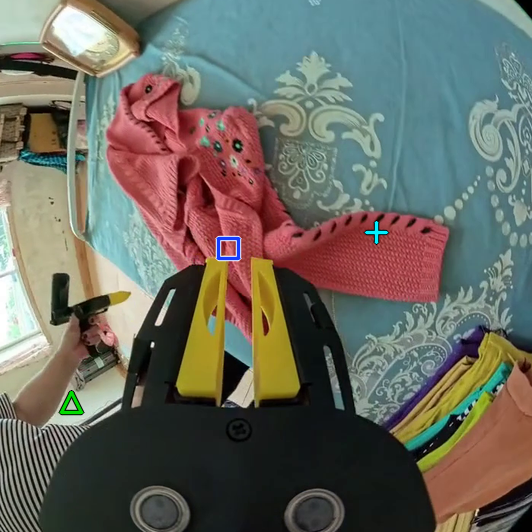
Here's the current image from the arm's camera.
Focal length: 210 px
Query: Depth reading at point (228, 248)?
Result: 315 mm
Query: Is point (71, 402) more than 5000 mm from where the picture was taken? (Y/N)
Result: N
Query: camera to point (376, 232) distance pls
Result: 267 mm
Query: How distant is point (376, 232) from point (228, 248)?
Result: 212 mm
